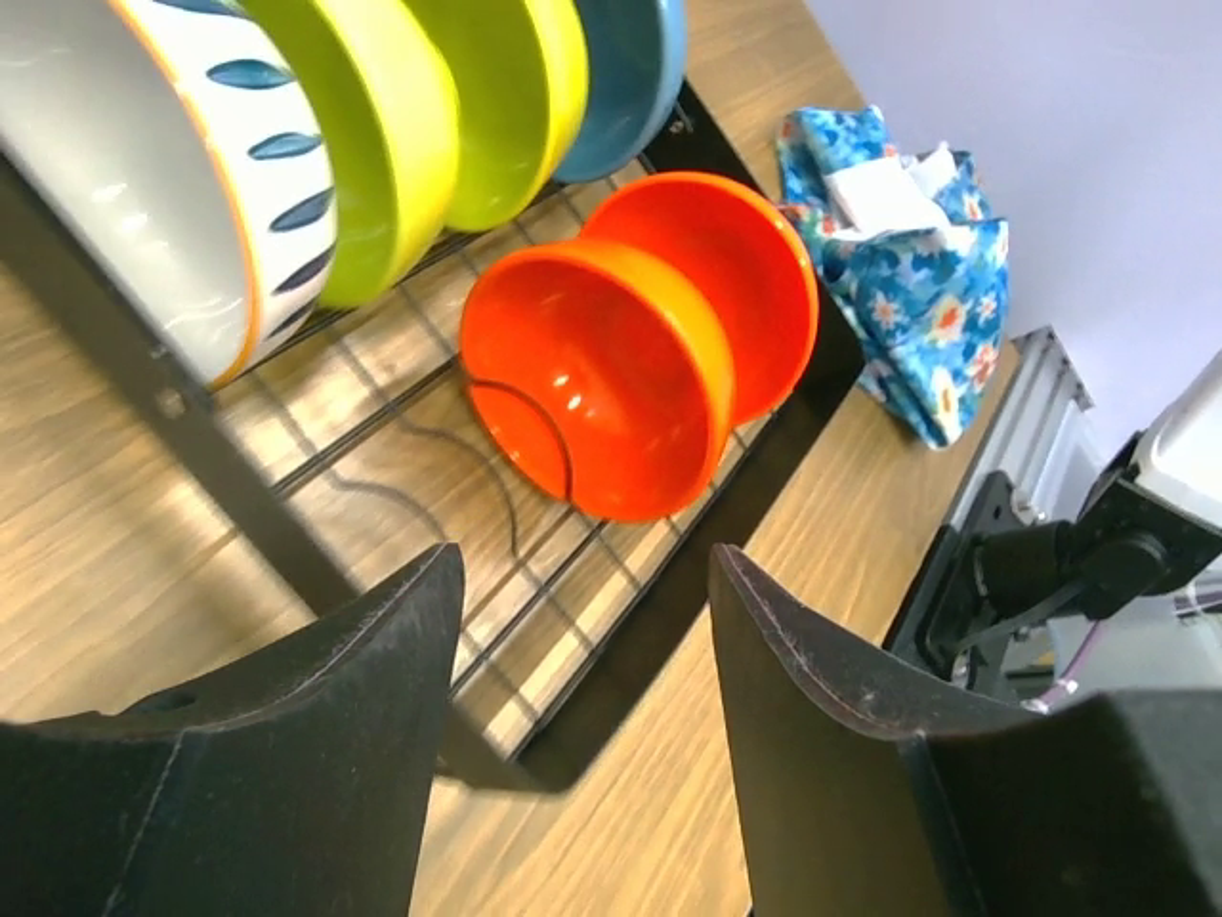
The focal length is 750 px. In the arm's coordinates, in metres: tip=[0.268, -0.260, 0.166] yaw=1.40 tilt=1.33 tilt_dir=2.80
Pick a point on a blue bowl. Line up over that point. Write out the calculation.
Blue bowl: pixel (634, 37)
Going straight down, the gripper lands at: (353, 656)
Offset right in the picture ~ 0.049 m
Offset up in the picture ~ 0.238 m
Picture right, in the arm's axes = (cos(yaw), sin(yaw)) = (cos(1.40), sin(1.40)) = (0.170, 0.985)
Picture up, in the arm's axes = (-sin(yaw), cos(yaw)) = (-0.985, 0.170)
Move = offset right * picture right + offset up * picture up = 0.049 * (0.170, 0.985) + 0.238 * (-0.985, 0.170) = (-0.226, 0.089) m
Goal = tip + move = (0.268, -0.260) + (-0.226, 0.089) = (0.042, -0.171) m
Length of the move = sqrt((-0.226)**2 + 0.089**2) = 0.243 m
Already lined up (within 0.02 m)? 0.243 >= 0.02, so no
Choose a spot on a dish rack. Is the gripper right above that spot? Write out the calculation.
Dish rack: pixel (346, 453)
Going straight down, the gripper lands at: (353, 656)
Offset right in the picture ~ -0.014 m
Offset up in the picture ~ 0.073 m
Picture right, in the arm's axes = (cos(yaw), sin(yaw)) = (cos(1.40), sin(1.40)) = (0.170, 0.985)
Picture up, in the arm's axes = (-sin(yaw), cos(yaw)) = (-0.985, 0.170)
Move = offset right * picture right + offset up * picture up = -0.014 * (0.170, 0.985) + 0.073 * (-0.985, 0.170) = (-0.074, -0.001) m
Goal = tip + move = (0.268, -0.260) + (-0.074, -0.001) = (0.194, -0.261) m
Length of the move = sqrt((-0.074)**2 + (-0.001)**2) = 0.074 m
Lined up (within 0.02 m)? 0.074 >= 0.02, so no
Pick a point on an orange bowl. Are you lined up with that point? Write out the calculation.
Orange bowl: pixel (596, 352)
Going straight down, the gripper lands at: (353, 656)
Offset right in the picture ~ 0.064 m
Offset up in the picture ~ 0.118 m
Picture right, in the arm's axes = (cos(yaw), sin(yaw)) = (cos(1.40), sin(1.40)) = (0.170, 0.985)
Picture up, in the arm's axes = (-sin(yaw), cos(yaw)) = (-0.985, 0.170)
Move = offset right * picture right + offset up * picture up = 0.064 * (0.170, 0.985) + 0.118 * (-0.985, 0.170) = (-0.105, 0.083) m
Goal = tip + move = (0.268, -0.260) + (-0.105, 0.083) = (0.163, -0.177) m
Length of the move = sqrt((-0.105)**2 + 0.083**2) = 0.134 m
Lined up (within 0.02 m)? 0.134 >= 0.02, so no
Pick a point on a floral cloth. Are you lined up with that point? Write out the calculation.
Floral cloth: pixel (923, 295)
Going straight down, the gripper lands at: (353, 656)
Offset right in the picture ~ 0.284 m
Offset up in the picture ~ 0.227 m
Picture right, in the arm's axes = (cos(yaw), sin(yaw)) = (cos(1.40), sin(1.40)) = (0.170, 0.985)
Picture up, in the arm's axes = (-sin(yaw), cos(yaw)) = (-0.985, 0.170)
Move = offset right * picture right + offset up * picture up = 0.284 * (0.170, 0.985) + 0.227 * (-0.985, 0.170) = (-0.175, 0.318) m
Goal = tip + move = (0.268, -0.260) + (-0.175, 0.318) = (0.093, 0.058) m
Length of the move = sqrt((-0.175)**2 + 0.318**2) = 0.363 m
Lined up (within 0.02 m)? 0.363 >= 0.02, so no
